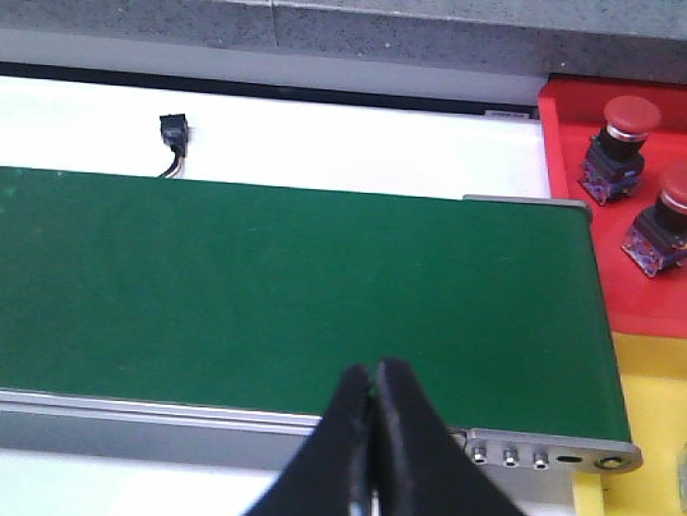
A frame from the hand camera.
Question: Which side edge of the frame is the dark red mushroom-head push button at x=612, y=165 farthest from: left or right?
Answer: Left.

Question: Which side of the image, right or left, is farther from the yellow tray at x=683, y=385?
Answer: Left.

